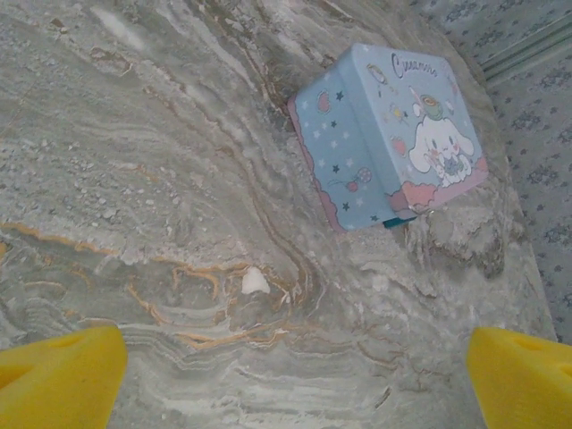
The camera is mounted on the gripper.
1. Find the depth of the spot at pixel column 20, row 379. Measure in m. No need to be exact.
I'd estimate 0.06 metres.
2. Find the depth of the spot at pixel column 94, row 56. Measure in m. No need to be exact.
I'd estimate 0.20 metres.
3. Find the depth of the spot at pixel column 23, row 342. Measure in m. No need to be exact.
I'd estimate 0.15 metres.
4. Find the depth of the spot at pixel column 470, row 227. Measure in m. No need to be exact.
I'd estimate 0.46 metres.
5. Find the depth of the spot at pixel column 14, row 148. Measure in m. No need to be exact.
I'd estimate 0.16 metres.
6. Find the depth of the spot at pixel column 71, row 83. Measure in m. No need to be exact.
I'd estimate 0.19 metres.
